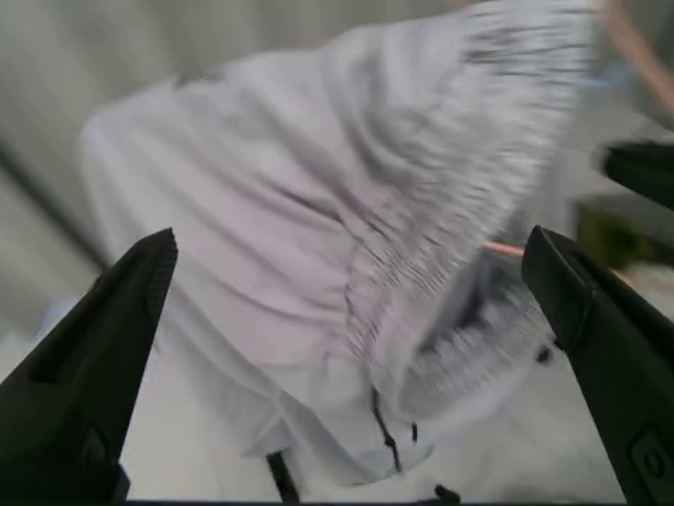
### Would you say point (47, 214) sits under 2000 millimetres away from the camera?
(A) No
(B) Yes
B

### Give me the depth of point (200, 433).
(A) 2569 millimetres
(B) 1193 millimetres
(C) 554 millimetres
B

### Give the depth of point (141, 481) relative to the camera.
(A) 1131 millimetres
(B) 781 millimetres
A

